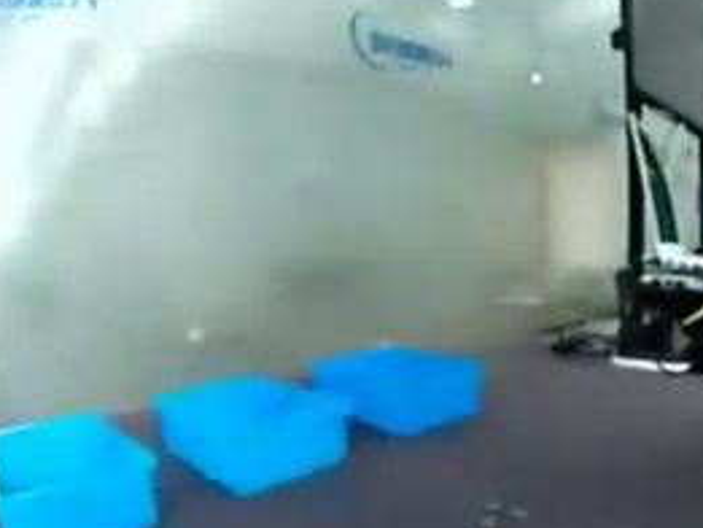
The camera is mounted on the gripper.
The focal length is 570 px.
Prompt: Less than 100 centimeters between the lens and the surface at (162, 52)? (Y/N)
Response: Y

